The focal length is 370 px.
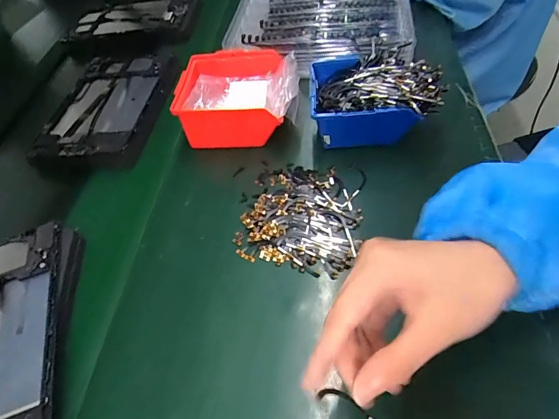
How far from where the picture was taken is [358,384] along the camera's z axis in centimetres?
18.9

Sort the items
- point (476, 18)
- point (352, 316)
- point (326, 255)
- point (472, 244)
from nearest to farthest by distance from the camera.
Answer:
point (352, 316) → point (472, 244) → point (326, 255) → point (476, 18)

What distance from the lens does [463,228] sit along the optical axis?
23.0 centimetres

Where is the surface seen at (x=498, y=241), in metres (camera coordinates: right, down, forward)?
(0.126, 0.018, 0.210)

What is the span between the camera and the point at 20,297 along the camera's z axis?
357 millimetres

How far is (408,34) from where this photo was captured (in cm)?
49.7

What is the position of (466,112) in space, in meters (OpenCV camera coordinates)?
(0.228, -0.119, 0.447)

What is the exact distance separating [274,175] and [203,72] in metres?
0.184

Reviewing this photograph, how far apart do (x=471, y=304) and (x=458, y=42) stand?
0.610 m

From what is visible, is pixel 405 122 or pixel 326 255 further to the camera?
pixel 405 122

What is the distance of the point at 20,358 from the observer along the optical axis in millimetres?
320

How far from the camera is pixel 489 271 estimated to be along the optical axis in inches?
7.93

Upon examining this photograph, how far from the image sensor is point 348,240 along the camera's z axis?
367mm

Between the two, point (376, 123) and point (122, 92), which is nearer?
point (376, 123)

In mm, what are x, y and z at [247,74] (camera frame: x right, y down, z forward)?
(-44, -186, 505)

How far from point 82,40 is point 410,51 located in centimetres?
56.6

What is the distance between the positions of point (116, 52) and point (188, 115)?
1.115 ft

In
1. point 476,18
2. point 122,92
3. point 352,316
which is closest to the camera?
point 352,316

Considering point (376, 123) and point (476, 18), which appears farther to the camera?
point (476, 18)

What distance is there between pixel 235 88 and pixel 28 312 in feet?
1.132

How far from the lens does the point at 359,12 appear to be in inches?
20.91

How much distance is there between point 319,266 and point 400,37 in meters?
0.346

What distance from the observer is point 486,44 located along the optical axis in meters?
0.668
